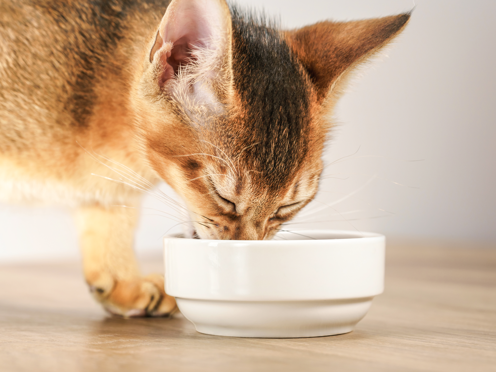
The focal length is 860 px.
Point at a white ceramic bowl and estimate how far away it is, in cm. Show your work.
Position in the image: (276, 282)
Endpoints: (165, 286), (382, 278)
Apparent size = √((382 - 165)² + (286 - 278)²) = 217 px
Actual size ≈ 11.3 cm
Depth = focal length × actual size / apparent size = 860 × 11.3 / 217 = 44.8 cm
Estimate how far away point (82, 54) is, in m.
0.580
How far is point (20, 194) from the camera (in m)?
0.594
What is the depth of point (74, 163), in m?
0.586
